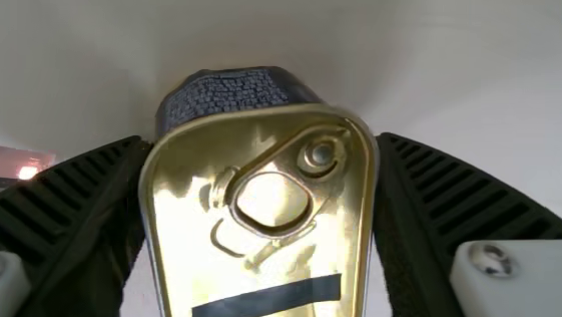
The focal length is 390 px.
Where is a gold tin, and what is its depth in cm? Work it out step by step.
Location: (268, 262)
Edge pixels: (146, 230), (369, 230)
Size in pixels = 369 - 146 = 223 px
True size: about 5.5 cm
Depth = focal length * true size / size in pixels = 390 * 5.5 / 223 = 9.6 cm
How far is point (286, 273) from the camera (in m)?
0.099
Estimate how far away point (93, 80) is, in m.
0.114
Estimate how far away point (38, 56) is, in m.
0.109
